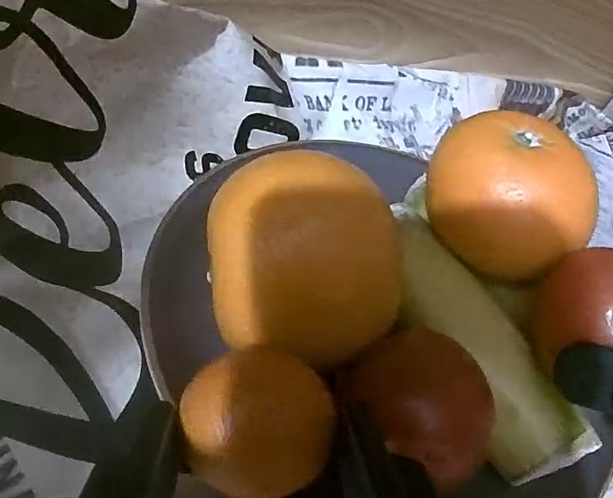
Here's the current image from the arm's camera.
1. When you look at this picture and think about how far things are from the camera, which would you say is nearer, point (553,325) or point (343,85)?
Looks like point (553,325).
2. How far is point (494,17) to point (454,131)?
Around 189 mm.
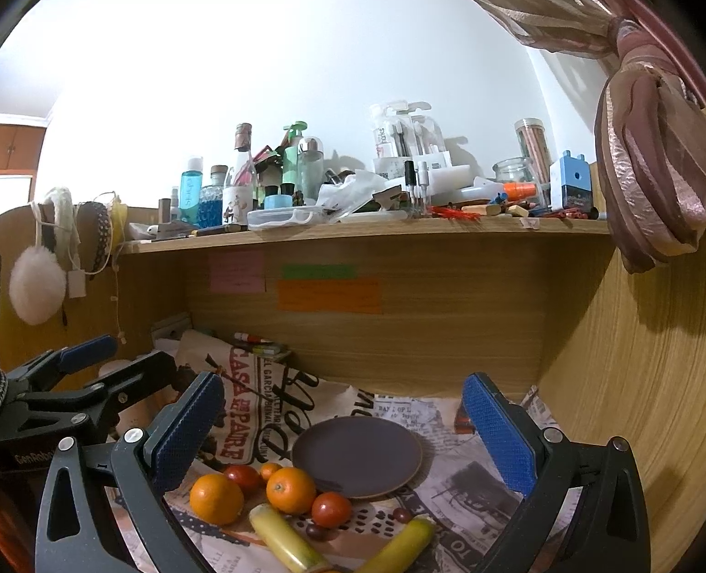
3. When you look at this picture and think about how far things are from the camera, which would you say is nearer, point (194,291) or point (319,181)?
Looks like point (319,181).
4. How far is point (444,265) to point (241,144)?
Around 381 mm.
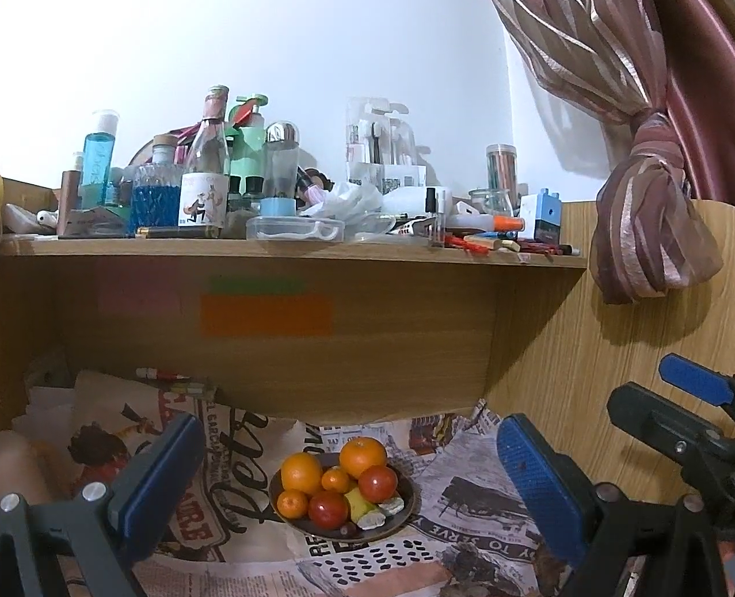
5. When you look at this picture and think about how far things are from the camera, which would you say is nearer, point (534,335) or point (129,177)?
Looks like point (129,177).
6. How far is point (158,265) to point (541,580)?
Around 651 mm.
